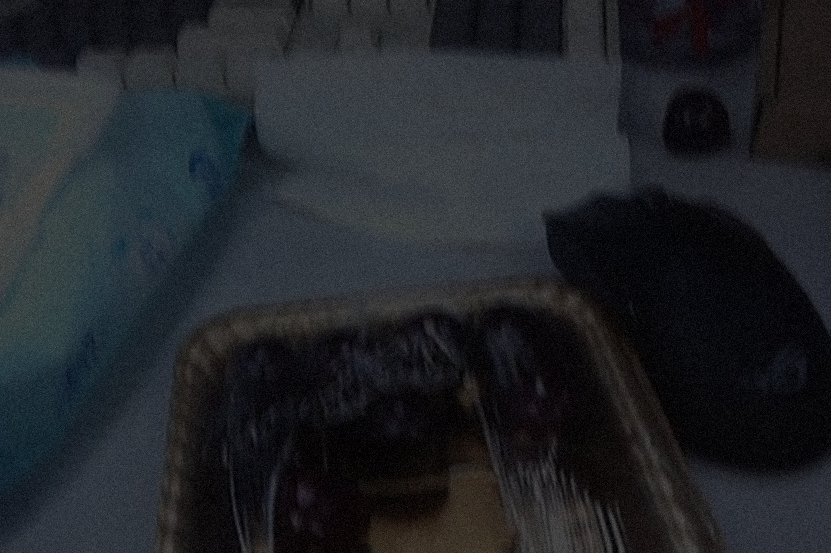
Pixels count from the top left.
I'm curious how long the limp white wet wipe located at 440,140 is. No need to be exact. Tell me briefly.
Approximately 15 cm.
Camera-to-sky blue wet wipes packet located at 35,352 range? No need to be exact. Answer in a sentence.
It's about 27 cm away.
